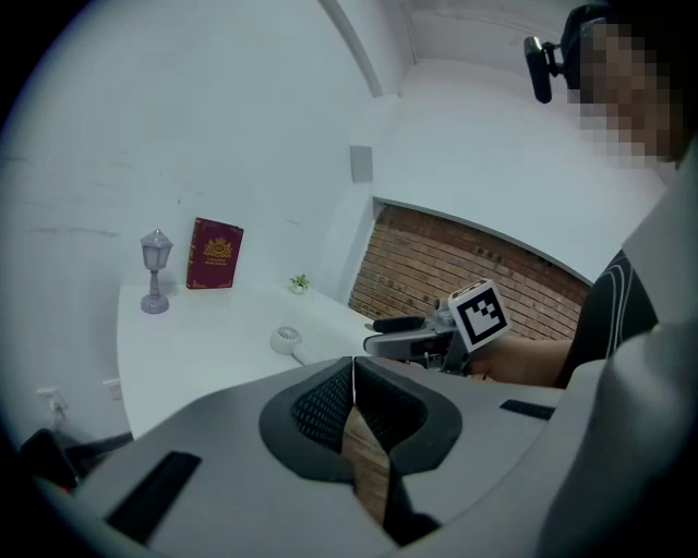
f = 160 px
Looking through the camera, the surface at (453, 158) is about 76cm away.
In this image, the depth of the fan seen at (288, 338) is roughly 34cm.
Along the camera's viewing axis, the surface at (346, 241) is 100cm out.
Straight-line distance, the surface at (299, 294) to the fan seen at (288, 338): 40cm.
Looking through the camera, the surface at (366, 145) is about 78cm away.
